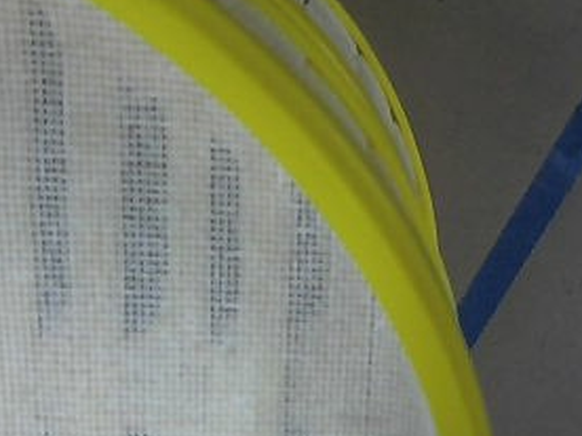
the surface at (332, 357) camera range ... 6.5 in
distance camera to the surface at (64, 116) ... 6.1 in
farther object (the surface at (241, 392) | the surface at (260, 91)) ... the surface at (241, 392)
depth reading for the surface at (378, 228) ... 5.0 in
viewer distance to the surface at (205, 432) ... 7.0 in
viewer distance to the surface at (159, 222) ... 6.3 in
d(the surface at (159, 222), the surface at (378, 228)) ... 1.9 in
